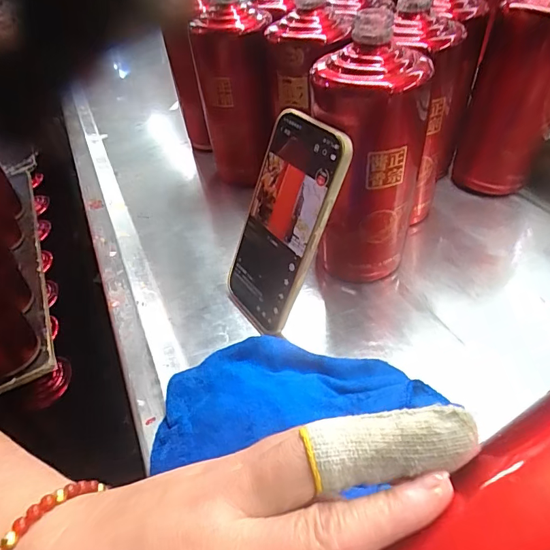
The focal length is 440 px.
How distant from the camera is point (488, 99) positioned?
16.88 inches

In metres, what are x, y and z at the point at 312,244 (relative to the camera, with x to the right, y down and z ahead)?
(0.027, -0.021, 0.311)

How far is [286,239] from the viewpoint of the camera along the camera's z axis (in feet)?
1.06

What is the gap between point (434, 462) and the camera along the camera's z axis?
154mm

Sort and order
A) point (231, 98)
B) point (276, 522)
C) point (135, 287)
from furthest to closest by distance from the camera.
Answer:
point (231, 98)
point (135, 287)
point (276, 522)

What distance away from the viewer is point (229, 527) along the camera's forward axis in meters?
0.15

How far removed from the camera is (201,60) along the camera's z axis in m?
0.47

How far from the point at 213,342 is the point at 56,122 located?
1.39 meters

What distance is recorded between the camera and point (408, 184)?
0.33 meters

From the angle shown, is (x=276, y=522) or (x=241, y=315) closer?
(x=276, y=522)

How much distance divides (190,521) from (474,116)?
17.58 inches

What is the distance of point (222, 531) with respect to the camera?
14.6 centimetres

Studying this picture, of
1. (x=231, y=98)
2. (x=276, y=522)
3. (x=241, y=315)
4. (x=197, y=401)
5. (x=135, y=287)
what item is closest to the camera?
(x=276, y=522)

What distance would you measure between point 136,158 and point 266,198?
152.0cm

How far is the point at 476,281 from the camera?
369 millimetres

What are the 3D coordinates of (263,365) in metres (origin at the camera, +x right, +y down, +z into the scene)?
(-0.008, 0.064, 0.311)

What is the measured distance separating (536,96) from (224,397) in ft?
1.21

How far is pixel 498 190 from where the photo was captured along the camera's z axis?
448 millimetres

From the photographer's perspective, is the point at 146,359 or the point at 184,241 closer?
the point at 146,359

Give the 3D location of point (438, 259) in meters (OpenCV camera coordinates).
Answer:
(0.147, -0.014, 0.395)

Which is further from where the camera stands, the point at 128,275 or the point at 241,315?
the point at 128,275

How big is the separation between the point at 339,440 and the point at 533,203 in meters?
0.40

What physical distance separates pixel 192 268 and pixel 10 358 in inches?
11.81
